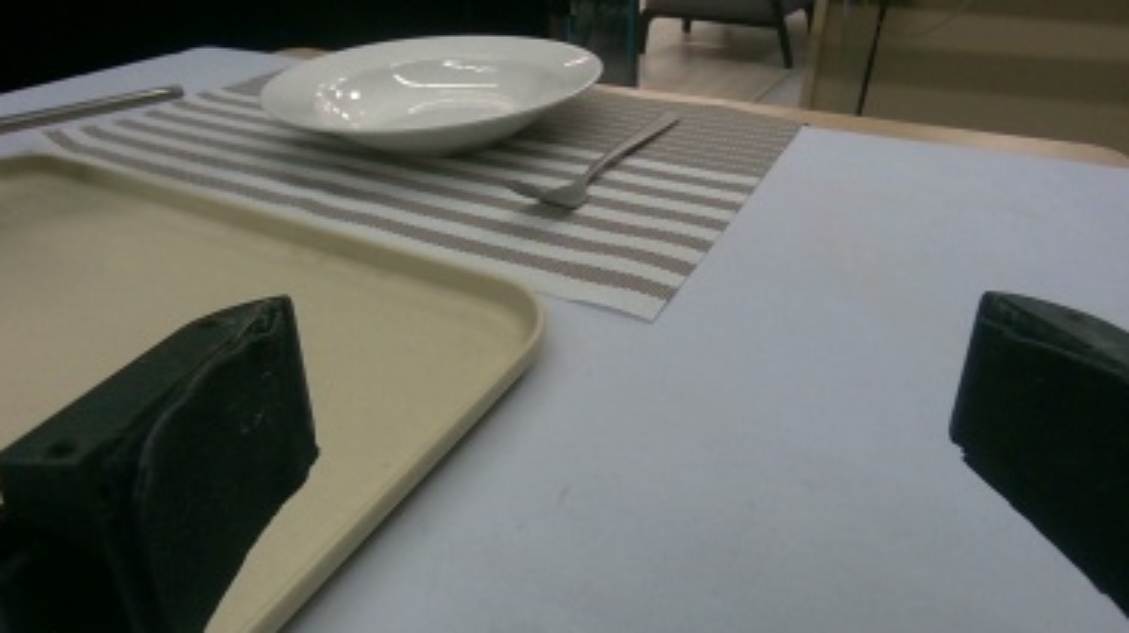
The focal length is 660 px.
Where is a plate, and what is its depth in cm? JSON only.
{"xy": [430, 91], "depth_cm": 47.3}
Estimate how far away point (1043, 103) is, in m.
1.288
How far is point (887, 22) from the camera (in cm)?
132.9
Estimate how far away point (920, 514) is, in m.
0.173
